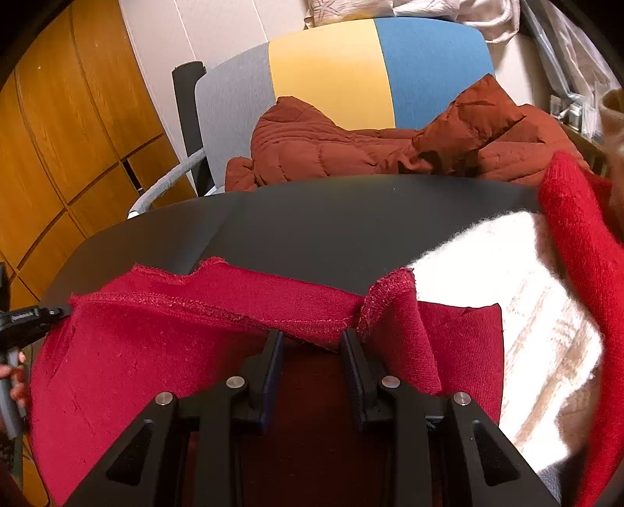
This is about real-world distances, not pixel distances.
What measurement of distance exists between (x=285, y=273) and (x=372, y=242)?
76mm

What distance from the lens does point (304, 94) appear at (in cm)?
62.8

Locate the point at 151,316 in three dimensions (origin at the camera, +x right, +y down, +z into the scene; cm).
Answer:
(-11.7, 3.2, 14.6)

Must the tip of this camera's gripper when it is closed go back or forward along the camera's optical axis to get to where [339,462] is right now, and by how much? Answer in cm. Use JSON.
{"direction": "back", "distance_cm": 4.8}

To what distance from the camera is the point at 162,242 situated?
30.6 centimetres

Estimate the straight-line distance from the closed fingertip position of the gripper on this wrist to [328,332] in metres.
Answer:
0.011

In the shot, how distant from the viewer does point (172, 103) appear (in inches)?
37.27

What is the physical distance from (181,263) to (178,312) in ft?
0.435

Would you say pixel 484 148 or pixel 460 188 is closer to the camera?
pixel 460 188

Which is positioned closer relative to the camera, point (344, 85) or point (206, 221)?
point (206, 221)

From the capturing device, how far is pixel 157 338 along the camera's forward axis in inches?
5.43

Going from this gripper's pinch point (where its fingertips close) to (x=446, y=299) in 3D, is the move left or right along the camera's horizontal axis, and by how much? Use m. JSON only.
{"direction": "right", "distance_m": 0.077}

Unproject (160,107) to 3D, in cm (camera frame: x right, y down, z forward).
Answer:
(-89.8, -98.6, 96.9)

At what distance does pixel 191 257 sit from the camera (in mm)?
255

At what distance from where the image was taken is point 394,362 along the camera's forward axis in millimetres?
89

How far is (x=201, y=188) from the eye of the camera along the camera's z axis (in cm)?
105.9

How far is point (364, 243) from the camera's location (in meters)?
0.197

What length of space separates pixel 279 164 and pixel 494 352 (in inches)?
19.95

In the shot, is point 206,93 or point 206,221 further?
point 206,93

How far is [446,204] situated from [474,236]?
0.260 feet

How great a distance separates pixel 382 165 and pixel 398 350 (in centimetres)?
29.6

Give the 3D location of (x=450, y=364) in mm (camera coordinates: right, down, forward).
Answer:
(59, 39, 84)

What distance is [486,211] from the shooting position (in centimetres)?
18.7

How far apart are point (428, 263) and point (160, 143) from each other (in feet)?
5.105

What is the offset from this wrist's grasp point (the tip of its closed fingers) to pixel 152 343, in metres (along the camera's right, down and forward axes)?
(-0.113, 0.013, 0.008)

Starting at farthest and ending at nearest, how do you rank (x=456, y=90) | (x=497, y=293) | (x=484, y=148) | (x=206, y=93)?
(x=206, y=93)
(x=456, y=90)
(x=484, y=148)
(x=497, y=293)

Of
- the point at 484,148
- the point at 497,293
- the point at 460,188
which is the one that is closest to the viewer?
the point at 497,293
